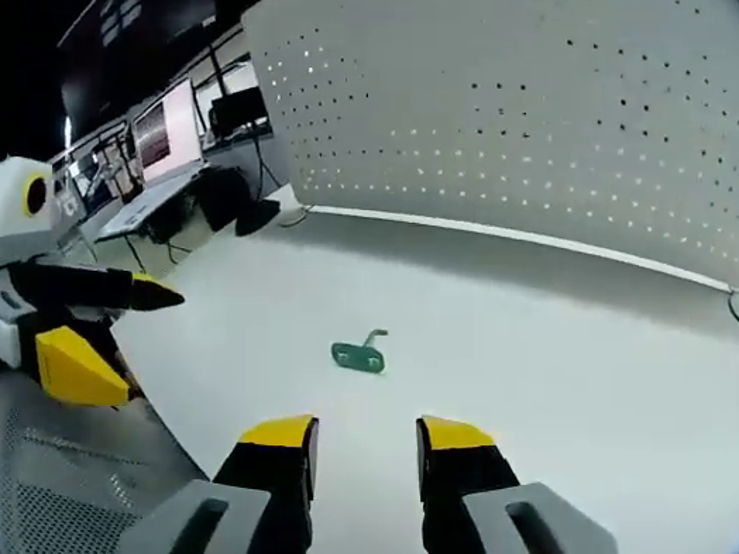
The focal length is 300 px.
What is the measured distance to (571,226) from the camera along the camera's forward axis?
0.903 feet

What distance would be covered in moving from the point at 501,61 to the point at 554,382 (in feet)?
0.94

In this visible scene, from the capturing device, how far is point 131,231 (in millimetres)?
432

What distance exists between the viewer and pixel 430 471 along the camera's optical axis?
0.07 m

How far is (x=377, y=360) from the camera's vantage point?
8.69 inches

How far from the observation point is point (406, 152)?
1.108ft

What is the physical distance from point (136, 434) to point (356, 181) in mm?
424

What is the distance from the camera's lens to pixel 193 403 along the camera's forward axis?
0.23 metres

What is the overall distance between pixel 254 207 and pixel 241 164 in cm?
220.7

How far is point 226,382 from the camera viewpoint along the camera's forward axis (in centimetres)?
24.5

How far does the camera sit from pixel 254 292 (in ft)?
1.14

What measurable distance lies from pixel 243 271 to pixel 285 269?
0.07 metres

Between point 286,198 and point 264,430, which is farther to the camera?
point 286,198

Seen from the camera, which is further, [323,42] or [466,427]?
[323,42]

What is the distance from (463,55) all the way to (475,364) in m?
0.29

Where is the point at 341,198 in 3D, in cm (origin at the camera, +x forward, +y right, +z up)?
(44.4, -4.2, 12.1)

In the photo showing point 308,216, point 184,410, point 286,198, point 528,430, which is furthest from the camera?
point 286,198

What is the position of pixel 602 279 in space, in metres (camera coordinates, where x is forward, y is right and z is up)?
(0.242, 0.244, -0.003)

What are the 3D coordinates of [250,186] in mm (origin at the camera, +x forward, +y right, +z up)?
(2465, -1075, 820)

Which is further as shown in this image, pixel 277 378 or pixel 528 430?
pixel 277 378

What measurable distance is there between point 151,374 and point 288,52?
0.45 metres

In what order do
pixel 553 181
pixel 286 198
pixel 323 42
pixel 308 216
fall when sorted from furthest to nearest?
1. pixel 286 198
2. pixel 308 216
3. pixel 323 42
4. pixel 553 181

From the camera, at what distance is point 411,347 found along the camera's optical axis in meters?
0.24
